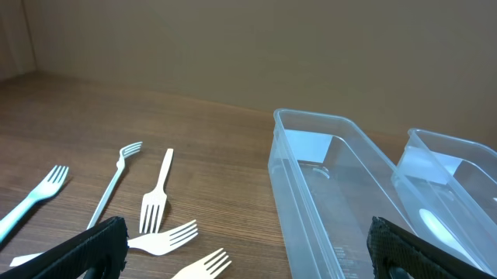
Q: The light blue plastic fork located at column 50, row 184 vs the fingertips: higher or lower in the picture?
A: higher
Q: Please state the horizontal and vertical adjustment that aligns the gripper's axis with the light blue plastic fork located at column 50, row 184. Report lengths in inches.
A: left: 9.7 in / down: 4.5 in
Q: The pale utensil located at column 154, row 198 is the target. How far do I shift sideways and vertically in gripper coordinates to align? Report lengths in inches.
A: left: 4.7 in / down: 5.2 in
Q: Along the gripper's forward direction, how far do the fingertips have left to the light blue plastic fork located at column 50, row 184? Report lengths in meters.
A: about 0.182 m
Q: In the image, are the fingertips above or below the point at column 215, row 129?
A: below
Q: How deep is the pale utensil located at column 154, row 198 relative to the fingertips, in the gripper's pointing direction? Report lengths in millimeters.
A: about 182 mm
